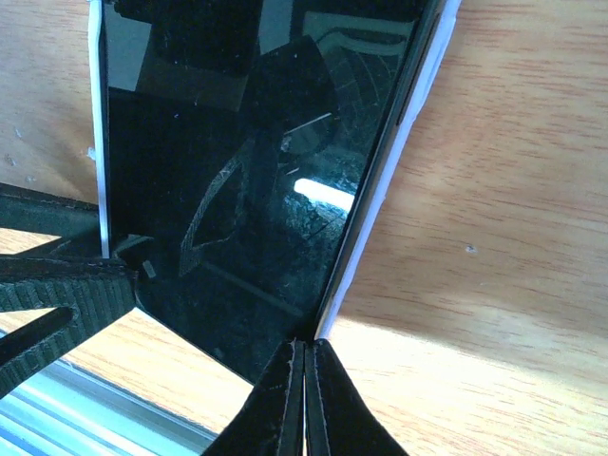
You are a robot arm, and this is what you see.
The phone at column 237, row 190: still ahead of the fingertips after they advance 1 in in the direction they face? No
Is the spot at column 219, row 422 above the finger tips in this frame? No
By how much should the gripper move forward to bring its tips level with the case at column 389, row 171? 0.8 cm
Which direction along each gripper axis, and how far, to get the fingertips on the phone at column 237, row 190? Left by 1.6 cm, up by 4.0 cm, forward by 1.5 cm
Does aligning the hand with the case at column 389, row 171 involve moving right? Yes
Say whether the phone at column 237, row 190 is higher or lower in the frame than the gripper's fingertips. Higher
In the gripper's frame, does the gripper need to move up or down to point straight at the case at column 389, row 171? Up
